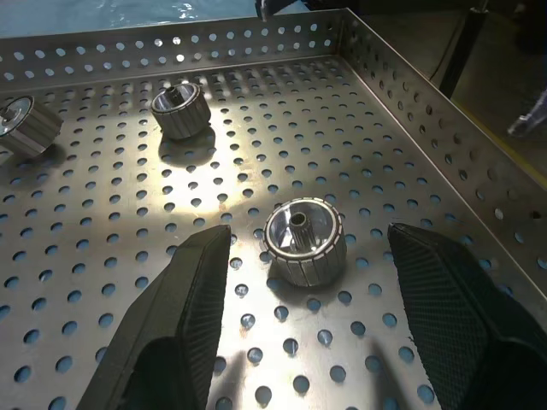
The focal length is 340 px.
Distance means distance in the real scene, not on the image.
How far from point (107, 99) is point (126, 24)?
0.445 ft

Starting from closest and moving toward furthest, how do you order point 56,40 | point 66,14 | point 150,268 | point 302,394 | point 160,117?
point 302,394
point 150,268
point 160,117
point 56,40
point 66,14

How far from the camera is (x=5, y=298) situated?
0.500 feet

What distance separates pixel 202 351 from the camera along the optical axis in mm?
73

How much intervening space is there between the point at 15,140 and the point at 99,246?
0.102 meters

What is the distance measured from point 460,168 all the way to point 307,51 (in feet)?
0.598

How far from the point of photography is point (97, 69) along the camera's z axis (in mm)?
275

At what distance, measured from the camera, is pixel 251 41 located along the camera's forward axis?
29.1 centimetres

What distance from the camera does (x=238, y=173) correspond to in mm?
207

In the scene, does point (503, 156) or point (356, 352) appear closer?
point (356, 352)

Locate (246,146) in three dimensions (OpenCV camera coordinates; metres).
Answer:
(-0.019, -0.041, 0.224)

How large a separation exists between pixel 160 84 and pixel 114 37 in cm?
5.1

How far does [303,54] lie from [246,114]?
10.4 centimetres

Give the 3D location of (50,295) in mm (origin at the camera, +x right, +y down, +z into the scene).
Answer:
(-104, 41, 153)

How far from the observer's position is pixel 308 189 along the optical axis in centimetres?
19.8

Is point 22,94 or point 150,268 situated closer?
point 150,268

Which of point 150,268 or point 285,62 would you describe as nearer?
point 150,268

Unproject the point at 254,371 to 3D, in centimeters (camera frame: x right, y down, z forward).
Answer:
(-0.8, 6.5, 13.3)

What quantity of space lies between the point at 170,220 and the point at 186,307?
12.4 cm

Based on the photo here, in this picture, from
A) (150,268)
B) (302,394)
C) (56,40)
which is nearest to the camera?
(302,394)

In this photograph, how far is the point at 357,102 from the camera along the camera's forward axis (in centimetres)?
25.8

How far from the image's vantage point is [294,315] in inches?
5.81

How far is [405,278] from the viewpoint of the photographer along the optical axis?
96mm
